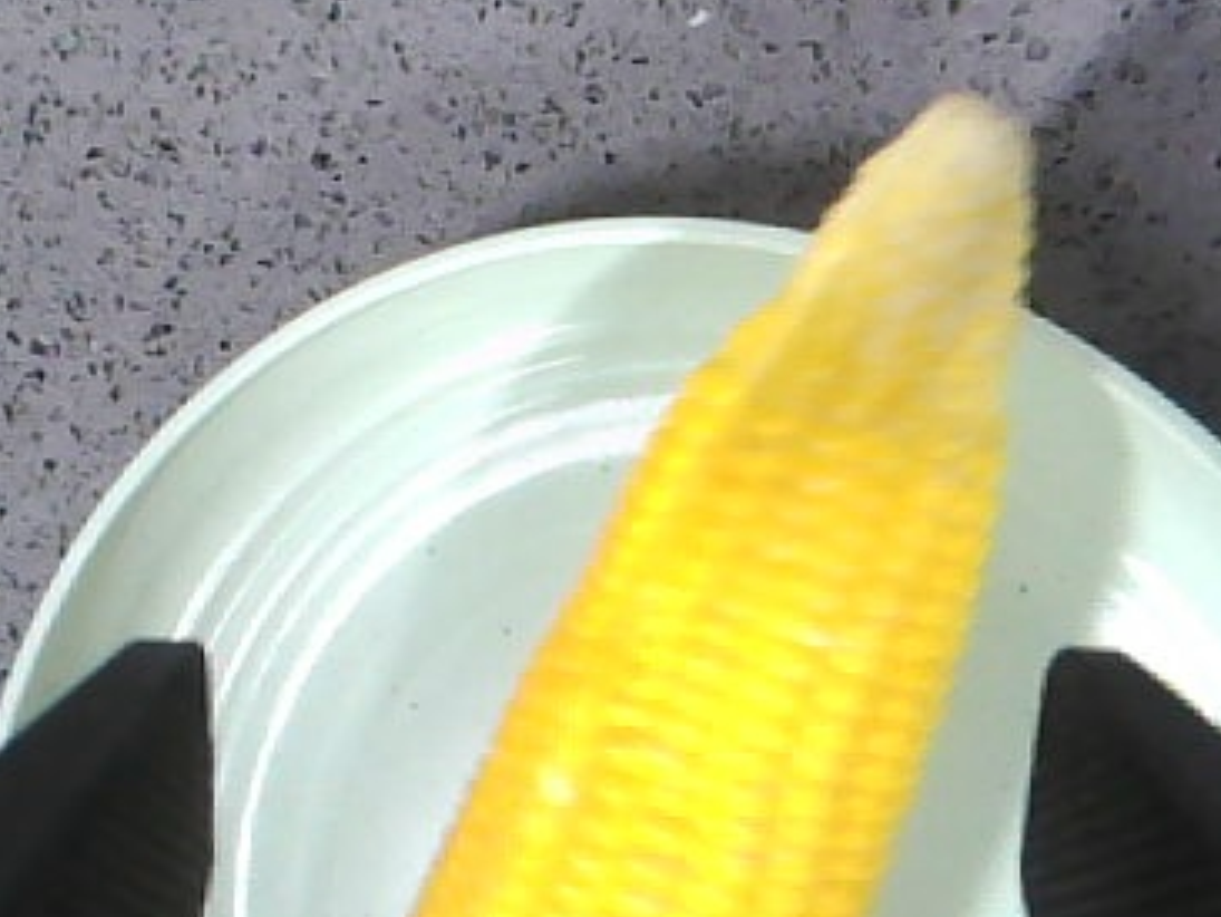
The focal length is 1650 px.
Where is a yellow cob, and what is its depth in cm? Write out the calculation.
Position in the image: (643, 908)
Edge pixels: (560, 620), (918, 768)
Apparent size = √((918 − 560)² + (768 − 620)²) = 387 px
Physical size ≈ 3.6 cm
Distance = focal length × physical size / apparent size = 1650 × 3.6 / 387 = 15.3 cm
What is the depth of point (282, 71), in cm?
24.7
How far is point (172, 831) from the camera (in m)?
0.107
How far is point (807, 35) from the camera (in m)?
0.224
